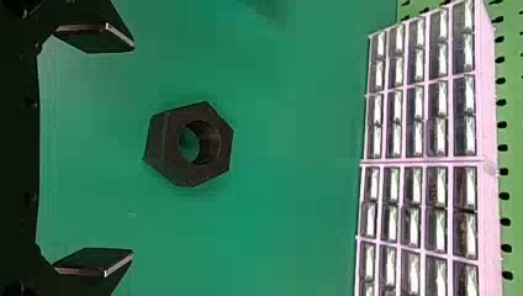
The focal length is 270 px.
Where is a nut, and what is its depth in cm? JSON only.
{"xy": [165, 144], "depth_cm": 26.6}
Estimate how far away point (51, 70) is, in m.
0.246
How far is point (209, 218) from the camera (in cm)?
35.4
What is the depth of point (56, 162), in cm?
24.7
